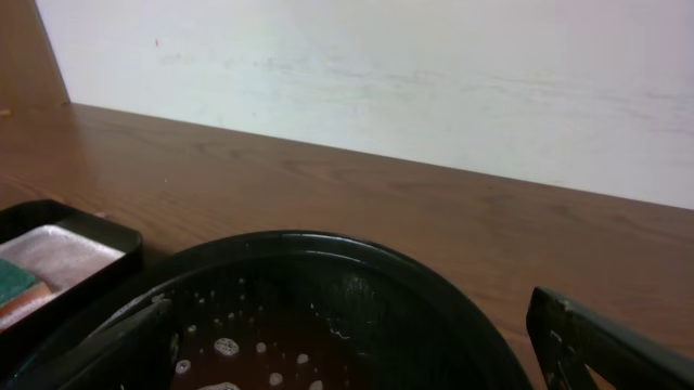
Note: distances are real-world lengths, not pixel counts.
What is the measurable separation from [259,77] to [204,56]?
129mm

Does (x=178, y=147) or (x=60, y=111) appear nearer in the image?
(x=178, y=147)

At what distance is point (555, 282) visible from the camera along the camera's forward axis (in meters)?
0.361

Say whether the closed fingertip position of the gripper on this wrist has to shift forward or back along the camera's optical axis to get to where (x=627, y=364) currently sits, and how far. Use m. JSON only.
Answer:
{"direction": "back", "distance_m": 0.032}

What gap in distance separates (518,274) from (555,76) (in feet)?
0.989

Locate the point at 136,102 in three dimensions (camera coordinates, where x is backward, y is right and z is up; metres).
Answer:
(-0.817, -0.486, 0.214)

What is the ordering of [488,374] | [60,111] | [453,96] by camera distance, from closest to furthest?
[488,374] < [453,96] < [60,111]

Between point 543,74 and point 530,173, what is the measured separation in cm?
15.3

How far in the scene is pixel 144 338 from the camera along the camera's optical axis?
0.261 ft

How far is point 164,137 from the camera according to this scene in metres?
0.701

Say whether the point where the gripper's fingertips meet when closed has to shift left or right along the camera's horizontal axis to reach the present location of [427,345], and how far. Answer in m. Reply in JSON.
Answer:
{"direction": "right", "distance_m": 0.069}

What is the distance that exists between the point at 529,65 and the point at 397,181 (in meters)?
0.250

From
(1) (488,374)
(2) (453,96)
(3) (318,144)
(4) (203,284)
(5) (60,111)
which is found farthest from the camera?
(5) (60,111)

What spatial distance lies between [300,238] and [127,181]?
0.328 meters

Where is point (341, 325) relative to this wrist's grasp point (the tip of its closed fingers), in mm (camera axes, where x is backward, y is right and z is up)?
(-207, -2, -79)

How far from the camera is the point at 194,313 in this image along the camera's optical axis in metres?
0.309

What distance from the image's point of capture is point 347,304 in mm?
322

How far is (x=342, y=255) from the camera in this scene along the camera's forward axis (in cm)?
36.8

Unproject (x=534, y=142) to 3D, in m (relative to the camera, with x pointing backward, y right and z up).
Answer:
(-0.540, 0.293, 0.079)

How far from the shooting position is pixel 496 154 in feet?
1.858

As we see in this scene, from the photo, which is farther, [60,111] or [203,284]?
[60,111]

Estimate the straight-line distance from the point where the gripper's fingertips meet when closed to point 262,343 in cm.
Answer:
21.8

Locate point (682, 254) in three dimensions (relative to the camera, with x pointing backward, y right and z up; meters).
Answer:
(-0.409, 0.397, -0.071)

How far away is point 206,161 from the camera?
60.2 cm

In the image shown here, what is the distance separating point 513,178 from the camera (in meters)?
0.573

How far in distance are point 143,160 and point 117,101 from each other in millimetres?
353

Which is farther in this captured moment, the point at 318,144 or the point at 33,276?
the point at 318,144
